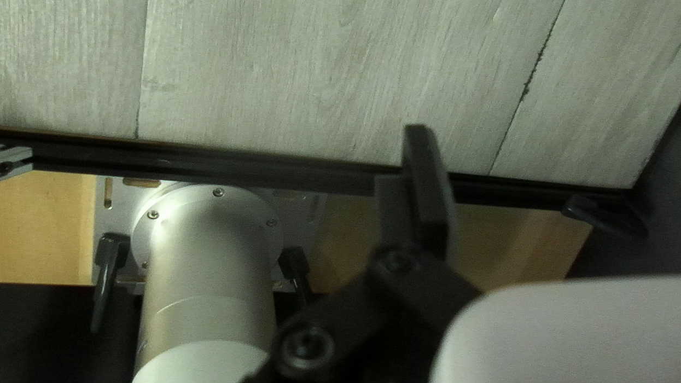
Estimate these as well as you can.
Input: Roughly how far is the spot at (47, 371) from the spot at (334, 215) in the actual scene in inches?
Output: About 18.9in.
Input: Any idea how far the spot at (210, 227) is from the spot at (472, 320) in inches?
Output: About 15.1in.
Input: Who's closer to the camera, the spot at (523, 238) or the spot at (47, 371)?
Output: The spot at (523, 238).
